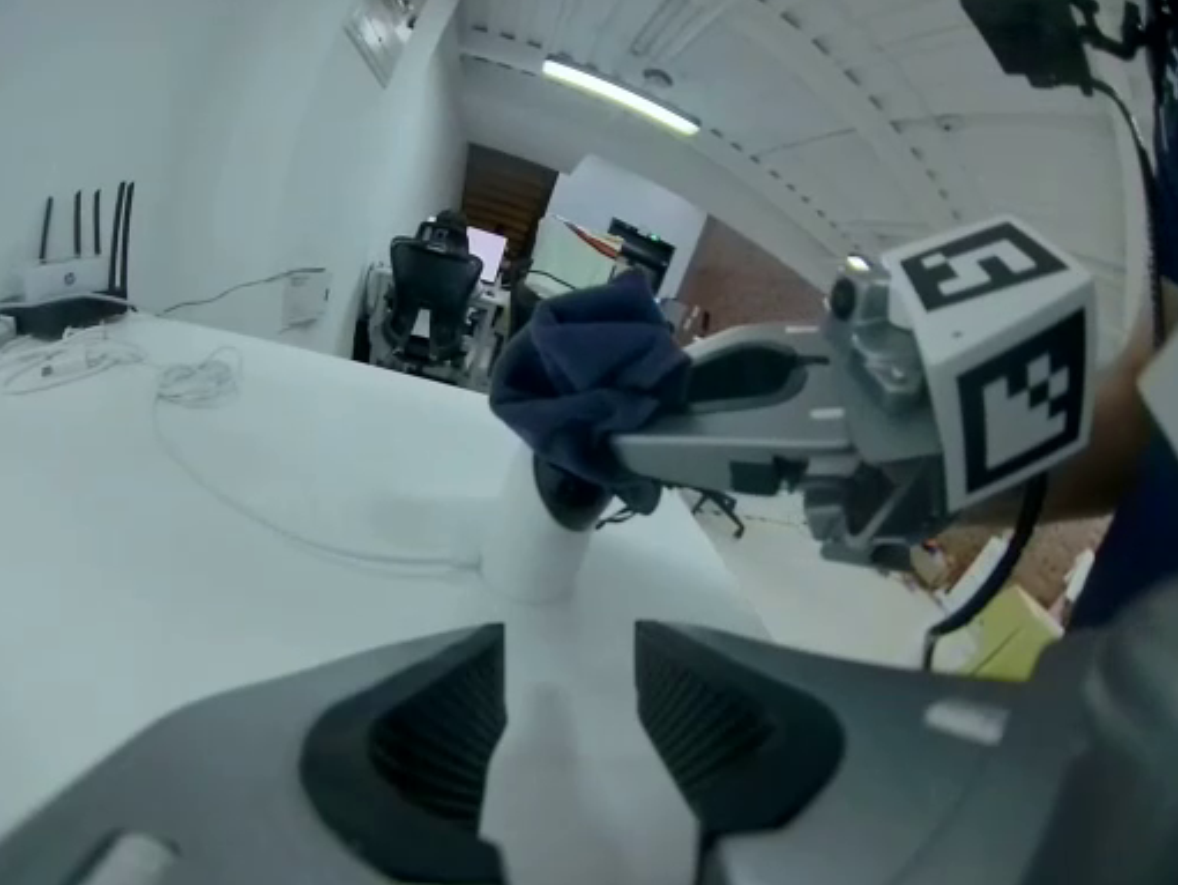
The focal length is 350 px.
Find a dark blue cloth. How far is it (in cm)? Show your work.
Pixel: (583, 387)
Edges: (556, 466), (652, 297)
Span in pixels = sqrt((652 - 556)^2 + (466 - 297)^2) = 194 px
Real span ≈ 8.1 cm
Depth = focal length * real span / span in pixels = 350 * 8.1 / 194 = 14.6 cm
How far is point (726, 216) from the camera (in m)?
3.169
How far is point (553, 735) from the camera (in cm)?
14.5
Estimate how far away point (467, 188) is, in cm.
429.5
